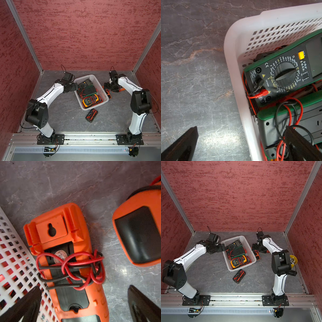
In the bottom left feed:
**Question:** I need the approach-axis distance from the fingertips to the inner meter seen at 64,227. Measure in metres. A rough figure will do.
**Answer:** 0.04 metres

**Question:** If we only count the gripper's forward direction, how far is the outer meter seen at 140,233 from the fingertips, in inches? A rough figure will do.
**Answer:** 1 inch

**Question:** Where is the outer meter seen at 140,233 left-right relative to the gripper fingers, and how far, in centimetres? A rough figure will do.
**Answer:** Right 6 centimetres

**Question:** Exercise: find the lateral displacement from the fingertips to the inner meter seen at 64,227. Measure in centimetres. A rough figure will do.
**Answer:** Left 2 centimetres

